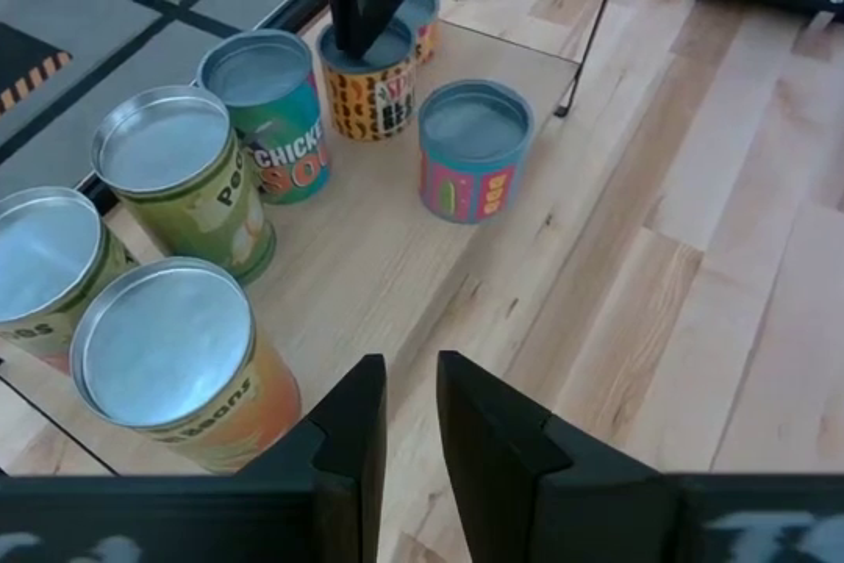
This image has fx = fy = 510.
(1) Can you estimate how long the bluish can located at (477, 122) is?
Solution: It measures roughly 84 millimetres.
(2) Estimate how far the silver-topped can located at (36, 255) lies from the bluish can located at (477, 122) in the physical scene.
Solution: Best guess: 234 millimetres.
(3) Before I do anything, I need to know how wide the bluish can located at (477, 122) is.
Solution: Just about 57 millimetres.
